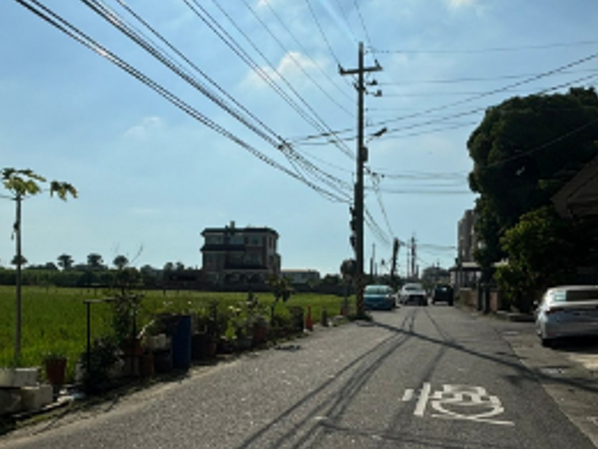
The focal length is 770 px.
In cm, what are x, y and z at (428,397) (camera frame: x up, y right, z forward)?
(-245, 181, 1077)

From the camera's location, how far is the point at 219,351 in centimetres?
1784

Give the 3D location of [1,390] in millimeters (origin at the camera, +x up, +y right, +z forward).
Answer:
(-1939, -3472, 8564)

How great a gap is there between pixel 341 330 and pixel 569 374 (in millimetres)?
14420

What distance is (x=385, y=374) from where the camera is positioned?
1348 centimetres

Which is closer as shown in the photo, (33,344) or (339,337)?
(33,344)

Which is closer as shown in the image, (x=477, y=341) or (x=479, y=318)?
(x=477, y=341)

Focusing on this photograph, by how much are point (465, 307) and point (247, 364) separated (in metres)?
45.2

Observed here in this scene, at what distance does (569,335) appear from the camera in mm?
19716

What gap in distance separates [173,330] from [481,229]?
117 ft

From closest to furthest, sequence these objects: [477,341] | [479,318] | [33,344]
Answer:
1. [33,344]
2. [477,341]
3. [479,318]

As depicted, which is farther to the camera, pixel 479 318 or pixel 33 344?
pixel 479 318

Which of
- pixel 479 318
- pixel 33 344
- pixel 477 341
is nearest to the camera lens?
pixel 33 344

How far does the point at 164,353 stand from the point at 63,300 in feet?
72.7

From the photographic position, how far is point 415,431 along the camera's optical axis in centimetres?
818

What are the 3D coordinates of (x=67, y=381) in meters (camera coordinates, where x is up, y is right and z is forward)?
(-2.45, -3.61, 11.54)

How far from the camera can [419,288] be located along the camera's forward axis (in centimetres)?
6360

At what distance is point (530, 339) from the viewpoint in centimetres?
2332

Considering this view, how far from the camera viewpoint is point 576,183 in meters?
20.2

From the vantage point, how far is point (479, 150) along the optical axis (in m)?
48.2

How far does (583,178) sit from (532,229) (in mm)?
15099

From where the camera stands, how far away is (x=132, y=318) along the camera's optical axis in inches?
507

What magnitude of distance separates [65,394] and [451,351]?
416 inches
